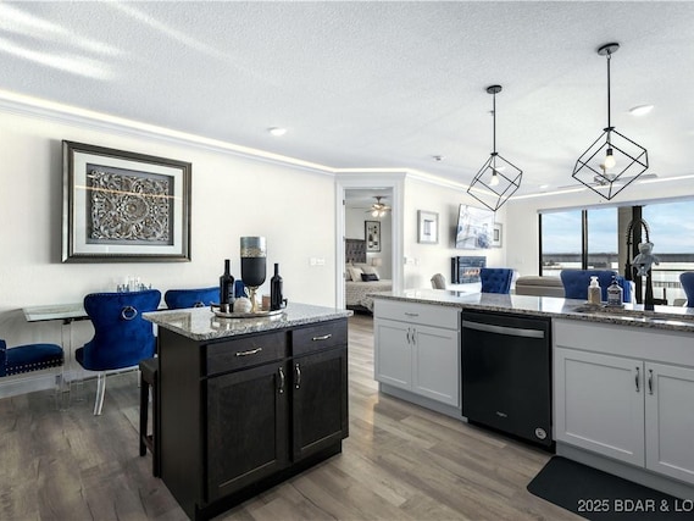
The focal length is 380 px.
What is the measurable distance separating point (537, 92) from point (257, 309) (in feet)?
9.18

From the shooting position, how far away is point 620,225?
7.86m

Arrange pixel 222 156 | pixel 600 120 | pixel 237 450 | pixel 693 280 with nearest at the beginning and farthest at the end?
pixel 237 450 → pixel 693 280 → pixel 600 120 → pixel 222 156

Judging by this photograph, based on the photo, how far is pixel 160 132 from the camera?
13.5 feet

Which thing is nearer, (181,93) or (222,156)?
(181,93)

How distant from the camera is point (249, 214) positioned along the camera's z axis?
489cm

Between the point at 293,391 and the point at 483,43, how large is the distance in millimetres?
2385

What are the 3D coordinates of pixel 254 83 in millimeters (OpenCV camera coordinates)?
(-717, -1376, 2973)

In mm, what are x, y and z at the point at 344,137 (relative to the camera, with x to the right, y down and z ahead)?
(-23, -1399, 4297)

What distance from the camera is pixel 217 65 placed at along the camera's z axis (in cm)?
270

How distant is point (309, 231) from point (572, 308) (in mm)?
3779

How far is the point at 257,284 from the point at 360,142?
9.54 ft

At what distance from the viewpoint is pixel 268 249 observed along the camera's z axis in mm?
5094

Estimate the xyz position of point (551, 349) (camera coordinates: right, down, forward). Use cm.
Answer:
(124, 54, 224)

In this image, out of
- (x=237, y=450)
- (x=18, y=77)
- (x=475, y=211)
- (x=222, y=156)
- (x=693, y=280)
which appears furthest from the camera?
(x=475, y=211)

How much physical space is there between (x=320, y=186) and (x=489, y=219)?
4096 mm

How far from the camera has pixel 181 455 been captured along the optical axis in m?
1.86

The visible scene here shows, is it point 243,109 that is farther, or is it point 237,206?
point 237,206

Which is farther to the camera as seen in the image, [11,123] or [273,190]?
[273,190]

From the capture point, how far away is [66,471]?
220cm

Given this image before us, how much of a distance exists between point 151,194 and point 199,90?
1431 millimetres

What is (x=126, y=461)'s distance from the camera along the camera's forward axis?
2.29 m

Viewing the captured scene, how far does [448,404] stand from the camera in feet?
9.23
